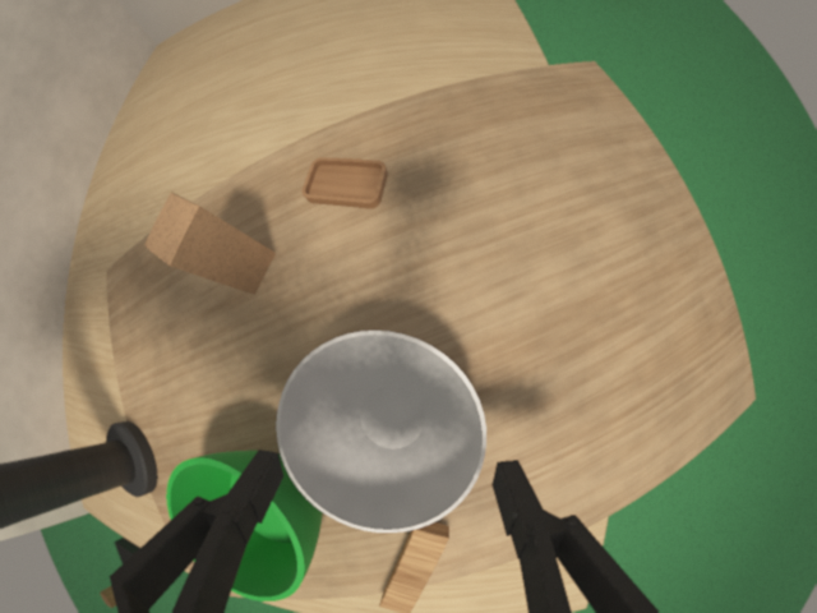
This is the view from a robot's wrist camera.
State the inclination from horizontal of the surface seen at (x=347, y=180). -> 0°.
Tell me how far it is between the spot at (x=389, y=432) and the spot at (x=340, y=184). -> 205 mm.
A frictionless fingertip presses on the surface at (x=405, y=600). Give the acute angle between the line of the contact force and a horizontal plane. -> 90°.
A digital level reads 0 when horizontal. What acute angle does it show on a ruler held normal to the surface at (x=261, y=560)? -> 12°.
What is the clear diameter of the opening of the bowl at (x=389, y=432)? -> 118 mm.
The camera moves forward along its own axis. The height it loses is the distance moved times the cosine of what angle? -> 10°.
